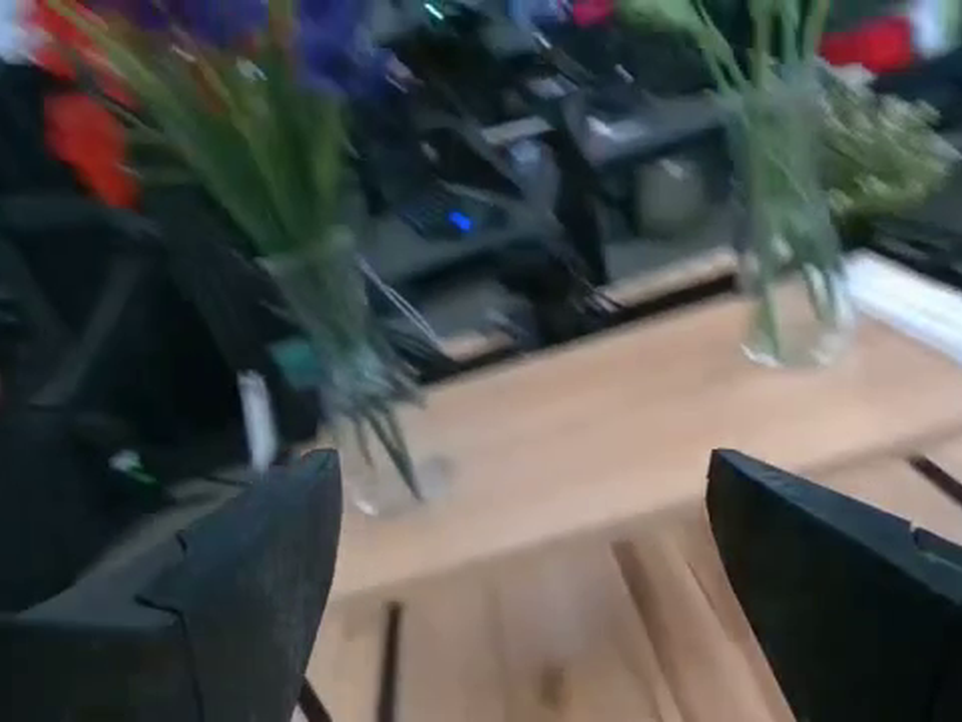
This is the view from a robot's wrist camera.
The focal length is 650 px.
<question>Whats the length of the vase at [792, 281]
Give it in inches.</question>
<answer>About 5.9 in.</answer>
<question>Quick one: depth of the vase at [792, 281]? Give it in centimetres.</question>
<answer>34.0 cm or so.</answer>
